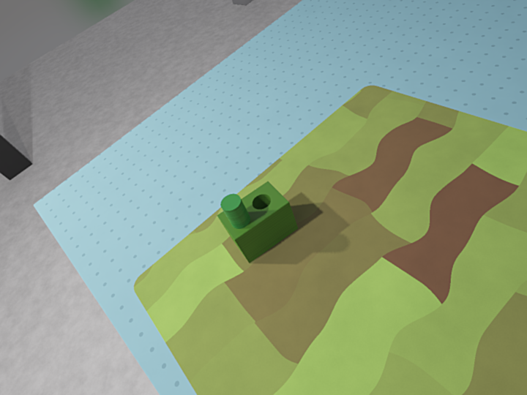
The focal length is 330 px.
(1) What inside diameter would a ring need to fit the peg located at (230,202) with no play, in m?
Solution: 0.021 m.
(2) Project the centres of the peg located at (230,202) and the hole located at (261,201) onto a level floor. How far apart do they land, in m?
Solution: 0.030 m.
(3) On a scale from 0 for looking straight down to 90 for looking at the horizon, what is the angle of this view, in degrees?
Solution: 42°.
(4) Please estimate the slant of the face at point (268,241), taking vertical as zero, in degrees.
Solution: 0°.
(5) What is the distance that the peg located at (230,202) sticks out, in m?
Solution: 0.032 m.
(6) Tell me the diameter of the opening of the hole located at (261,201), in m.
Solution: 0.021 m.
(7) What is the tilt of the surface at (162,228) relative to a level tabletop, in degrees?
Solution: 0°.
